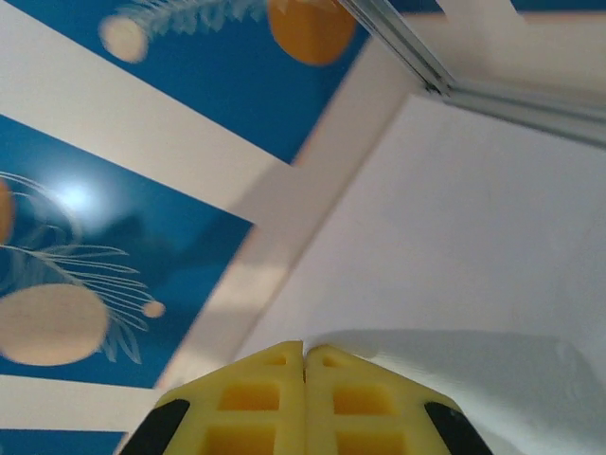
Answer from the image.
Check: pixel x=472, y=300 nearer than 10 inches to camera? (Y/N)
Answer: N
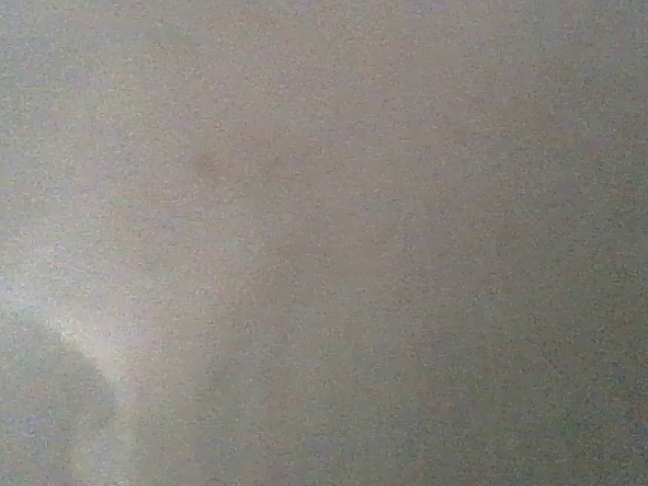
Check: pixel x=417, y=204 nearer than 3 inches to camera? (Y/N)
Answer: N
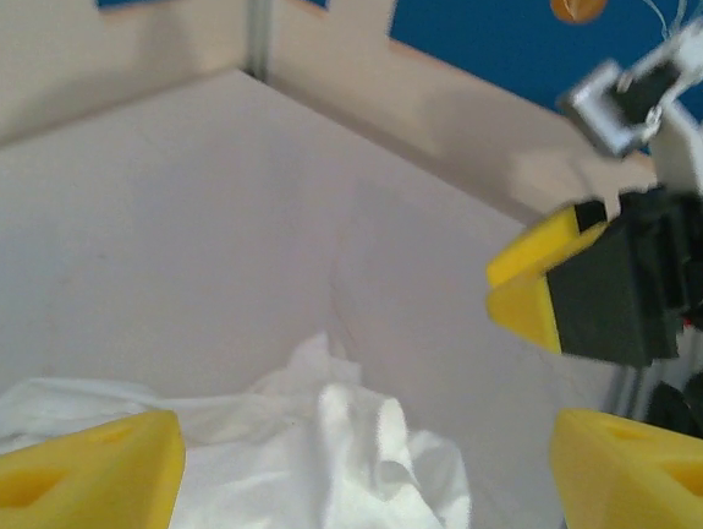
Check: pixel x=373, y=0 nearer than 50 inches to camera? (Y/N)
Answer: Y
